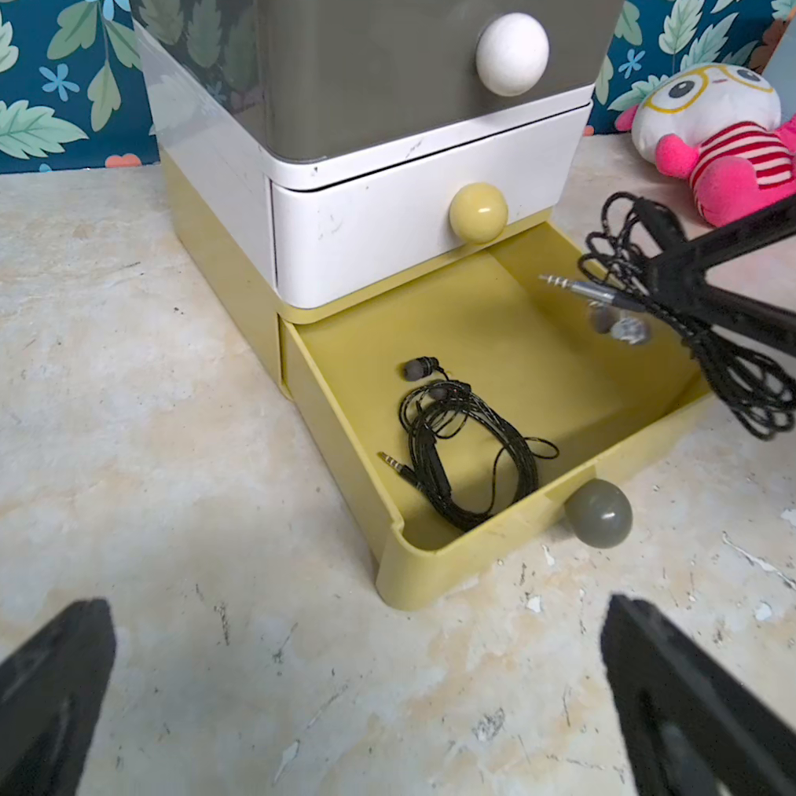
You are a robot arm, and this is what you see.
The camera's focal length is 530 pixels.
Should the TCP slide left or right to align with the bottom drawer located at (x=526, y=319)? Answer: Right.
What move in the gripper's own frame would carry the fingertips to the white drawer located at (x=353, y=231)? Answer: Left: 0.7 centimetres, up: 1.6 centimetres and forward: 17.1 centimetres.
Tool tip moves 10 centimetres along its heading. Still short of the bottom drawer located at (x=526, y=319) afterwards? Answer: Yes.
